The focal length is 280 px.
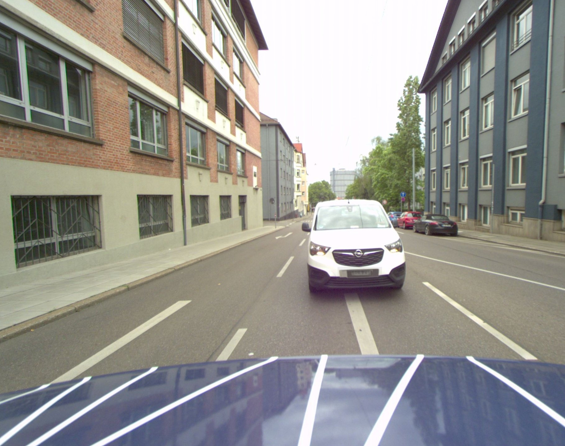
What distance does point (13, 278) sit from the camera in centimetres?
692

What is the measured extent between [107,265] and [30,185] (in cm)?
299

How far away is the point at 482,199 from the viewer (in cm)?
1712

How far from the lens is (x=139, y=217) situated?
1100 cm

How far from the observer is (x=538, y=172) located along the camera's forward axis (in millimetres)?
11841

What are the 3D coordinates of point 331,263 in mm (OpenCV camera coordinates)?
(829, 651, 4598)

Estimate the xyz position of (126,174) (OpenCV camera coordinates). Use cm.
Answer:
(-498, -160, 1016)

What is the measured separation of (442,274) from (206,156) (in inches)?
539

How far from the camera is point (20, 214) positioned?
713 cm

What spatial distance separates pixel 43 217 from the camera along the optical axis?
25.7 feet

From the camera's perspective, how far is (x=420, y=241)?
13.8 meters

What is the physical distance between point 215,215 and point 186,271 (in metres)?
8.58

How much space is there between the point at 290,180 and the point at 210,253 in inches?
1609

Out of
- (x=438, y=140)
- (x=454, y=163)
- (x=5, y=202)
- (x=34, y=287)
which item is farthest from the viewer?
(x=438, y=140)

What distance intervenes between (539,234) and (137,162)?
17469mm

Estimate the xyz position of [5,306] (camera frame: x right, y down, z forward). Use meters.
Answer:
(-4.90, 1.49, 6.03)

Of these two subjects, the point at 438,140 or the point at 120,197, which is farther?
the point at 438,140

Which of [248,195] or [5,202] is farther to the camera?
[248,195]

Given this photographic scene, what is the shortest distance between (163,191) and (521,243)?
16.1m

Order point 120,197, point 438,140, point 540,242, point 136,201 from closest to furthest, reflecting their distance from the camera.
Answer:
point 120,197
point 136,201
point 540,242
point 438,140

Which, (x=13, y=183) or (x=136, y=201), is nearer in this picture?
(x=13, y=183)

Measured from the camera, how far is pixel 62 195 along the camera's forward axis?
7.89m

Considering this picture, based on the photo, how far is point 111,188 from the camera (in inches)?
371
